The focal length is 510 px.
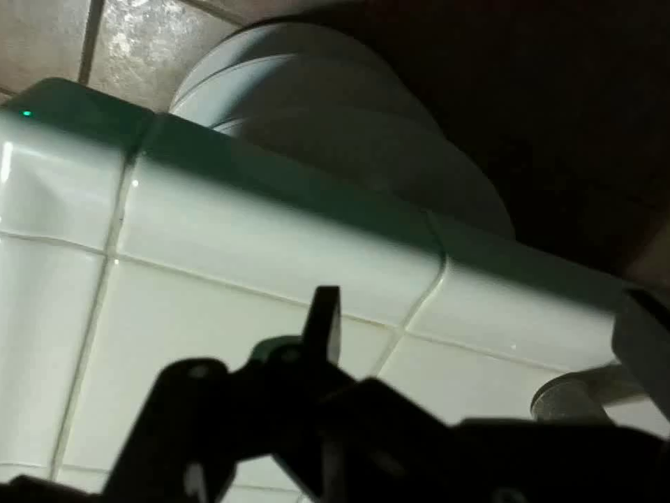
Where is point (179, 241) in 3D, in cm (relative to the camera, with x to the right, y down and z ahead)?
(-7.1, -0.5, 24.2)

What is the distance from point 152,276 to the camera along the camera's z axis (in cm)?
25.2

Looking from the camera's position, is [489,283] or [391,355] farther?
[391,355]

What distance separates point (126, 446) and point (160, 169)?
0.513 ft

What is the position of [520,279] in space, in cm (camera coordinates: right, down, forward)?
(10.6, 1.6, 28.3)

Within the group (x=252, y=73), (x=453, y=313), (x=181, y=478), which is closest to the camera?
(x=181, y=478)

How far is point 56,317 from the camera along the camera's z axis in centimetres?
25.7

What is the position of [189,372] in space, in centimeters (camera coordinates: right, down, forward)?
(-3.0, 2.5, 10.9)

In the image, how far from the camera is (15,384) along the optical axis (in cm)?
27.4

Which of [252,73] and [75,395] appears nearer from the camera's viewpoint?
[75,395]

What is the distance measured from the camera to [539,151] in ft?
3.977

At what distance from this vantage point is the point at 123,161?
22.2cm

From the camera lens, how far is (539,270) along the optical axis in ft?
0.973

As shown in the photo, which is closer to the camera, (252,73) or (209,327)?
(209,327)

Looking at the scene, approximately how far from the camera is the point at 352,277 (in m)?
0.263

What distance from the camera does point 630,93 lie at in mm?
1148

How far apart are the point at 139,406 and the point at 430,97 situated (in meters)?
0.964

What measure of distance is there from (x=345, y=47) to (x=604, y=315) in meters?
0.685

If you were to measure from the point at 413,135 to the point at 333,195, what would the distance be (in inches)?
13.65

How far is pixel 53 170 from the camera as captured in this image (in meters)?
0.219

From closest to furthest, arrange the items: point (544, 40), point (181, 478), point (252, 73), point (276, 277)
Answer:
1. point (181, 478)
2. point (276, 277)
3. point (252, 73)
4. point (544, 40)

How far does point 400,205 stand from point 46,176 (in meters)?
0.166

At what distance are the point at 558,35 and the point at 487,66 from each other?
0.533 feet
